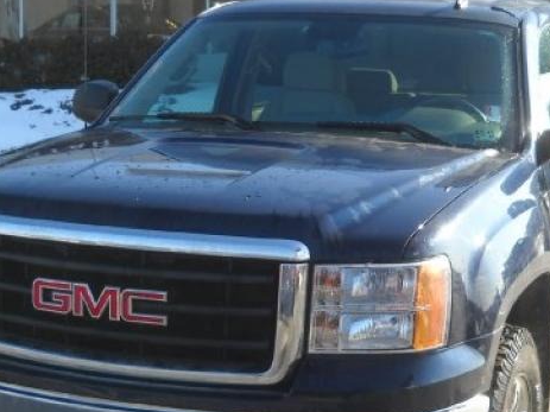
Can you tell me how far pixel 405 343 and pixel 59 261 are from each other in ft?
3.18

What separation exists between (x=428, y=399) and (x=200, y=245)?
28.1 inches

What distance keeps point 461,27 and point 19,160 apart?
183 centimetres

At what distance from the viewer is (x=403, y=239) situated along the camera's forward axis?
3008mm

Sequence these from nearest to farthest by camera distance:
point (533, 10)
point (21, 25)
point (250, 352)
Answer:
point (250, 352) < point (533, 10) < point (21, 25)

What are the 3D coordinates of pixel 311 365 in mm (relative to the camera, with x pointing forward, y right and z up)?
(2987, 97, -413)

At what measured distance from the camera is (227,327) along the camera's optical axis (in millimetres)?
3050

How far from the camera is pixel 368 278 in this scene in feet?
9.81

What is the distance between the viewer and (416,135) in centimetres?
402

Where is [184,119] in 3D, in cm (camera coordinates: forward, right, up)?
(436, -34, 33)

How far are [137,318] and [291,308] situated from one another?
1.41ft

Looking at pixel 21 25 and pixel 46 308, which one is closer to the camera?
pixel 46 308

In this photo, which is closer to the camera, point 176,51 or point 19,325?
point 19,325

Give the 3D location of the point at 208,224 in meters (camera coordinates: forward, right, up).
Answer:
(3.03, -0.17, -0.05)

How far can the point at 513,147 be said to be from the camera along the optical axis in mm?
3994

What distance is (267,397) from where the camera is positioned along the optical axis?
2962mm

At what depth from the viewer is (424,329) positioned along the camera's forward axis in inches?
119

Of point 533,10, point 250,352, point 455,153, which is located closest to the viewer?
point 250,352

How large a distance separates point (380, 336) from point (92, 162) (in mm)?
1143

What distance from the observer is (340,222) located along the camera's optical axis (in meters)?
3.02

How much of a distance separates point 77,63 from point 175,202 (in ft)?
49.2

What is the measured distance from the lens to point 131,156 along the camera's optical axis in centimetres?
368
